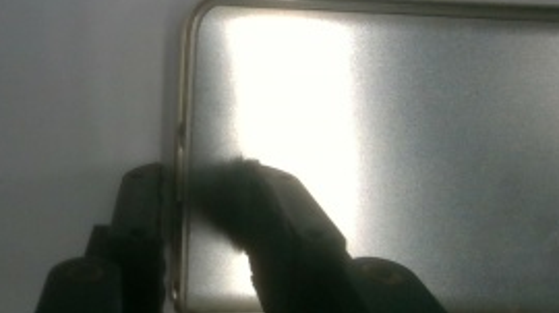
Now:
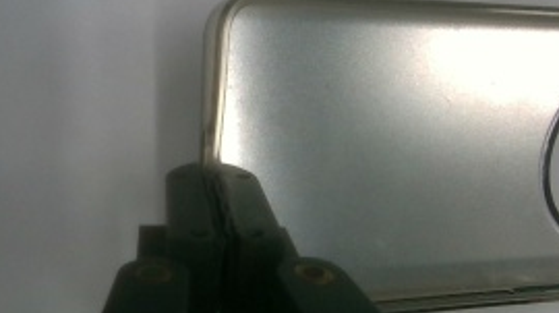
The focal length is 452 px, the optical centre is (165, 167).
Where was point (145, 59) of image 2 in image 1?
[129, 55]
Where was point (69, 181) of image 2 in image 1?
[45, 200]
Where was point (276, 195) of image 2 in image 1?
hidden
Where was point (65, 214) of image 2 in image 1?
[42, 238]
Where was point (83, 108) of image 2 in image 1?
[58, 116]
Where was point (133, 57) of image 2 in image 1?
[114, 53]
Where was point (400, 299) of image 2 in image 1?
out of view
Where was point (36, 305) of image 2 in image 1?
out of view
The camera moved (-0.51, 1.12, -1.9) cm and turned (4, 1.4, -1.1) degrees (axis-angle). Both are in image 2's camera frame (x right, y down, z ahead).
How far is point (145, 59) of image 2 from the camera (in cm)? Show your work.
Same point in image 1: (129, 55)
Lens distortion: small
With the camera's turn undone = (129, 55) rotated by (-4, -1.4, 1.1) degrees = (120, 87)
Shift in y = 87 - 59 = 28 px
Pixels from centre = 87 - 167 = -80 px
Depth = (focal length * move down - pixels from centre * move ahead) / shift = (452 * 1.12 - (-80) * (-1.9)) / 28 = (506.24 - 152) / 28 = 354.24 / 28 = 12.7 cm
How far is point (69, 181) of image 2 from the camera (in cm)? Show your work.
Same point in image 1: (45, 200)
Lens distortion: small
With the camera's turn undone = (45, 200) rotated by (-4, -1.4, 1.1) degrees = (31, 230)
Shift in y = 230 - 181 = 49 px
Pixels from centre = 230 - 167 = 63 px
Depth = (focal length * move down - pixels from centre * move ahead) / shift = (452 * 1.12 - 63 * (-1.9)) / 49 = (506.24 - (-119.7)) / 49 = 625.94 / 49 = 12.8 cm
